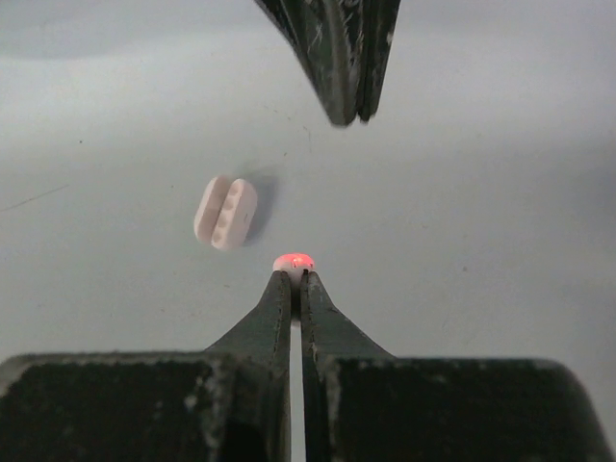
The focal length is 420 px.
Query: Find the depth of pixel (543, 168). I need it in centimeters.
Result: 44.6 centimeters
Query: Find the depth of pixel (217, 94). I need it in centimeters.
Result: 42.0 centimeters
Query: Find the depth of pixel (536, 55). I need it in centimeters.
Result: 47.0 centimeters
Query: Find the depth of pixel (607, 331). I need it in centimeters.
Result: 42.2 centimeters
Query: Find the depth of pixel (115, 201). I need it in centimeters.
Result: 39.1 centimeters
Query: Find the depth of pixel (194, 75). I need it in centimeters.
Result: 42.2 centimeters
